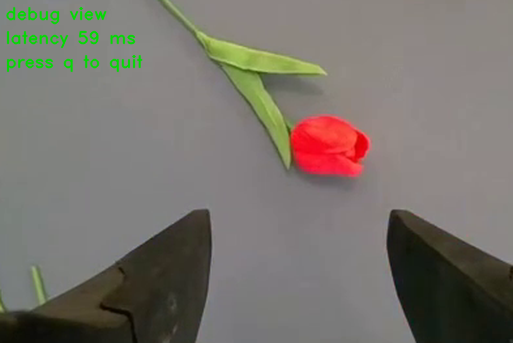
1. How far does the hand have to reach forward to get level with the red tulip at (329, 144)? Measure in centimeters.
14
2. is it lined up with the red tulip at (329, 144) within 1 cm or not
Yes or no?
No.
